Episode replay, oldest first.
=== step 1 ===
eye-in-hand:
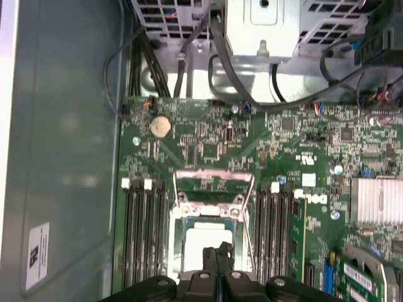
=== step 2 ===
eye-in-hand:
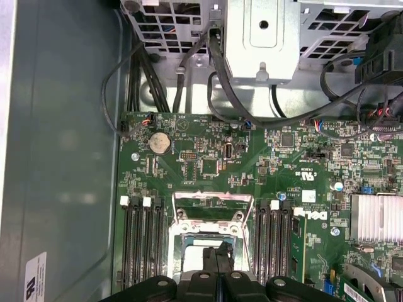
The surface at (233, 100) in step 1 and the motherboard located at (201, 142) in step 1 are 0.053 m apart.
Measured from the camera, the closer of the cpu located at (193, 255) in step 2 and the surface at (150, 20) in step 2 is the surface at (150, 20) in step 2.
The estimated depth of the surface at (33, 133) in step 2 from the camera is 0.121 m.
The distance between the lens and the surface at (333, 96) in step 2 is 0.230 m.
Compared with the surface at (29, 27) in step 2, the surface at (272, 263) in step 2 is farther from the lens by 0.125 m.
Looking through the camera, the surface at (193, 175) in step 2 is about 0.242 m away.
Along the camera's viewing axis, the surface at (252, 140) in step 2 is 0.243 m out.
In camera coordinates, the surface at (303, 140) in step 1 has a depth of 0.243 m.
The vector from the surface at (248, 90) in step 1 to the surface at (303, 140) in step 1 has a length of 0.076 m.
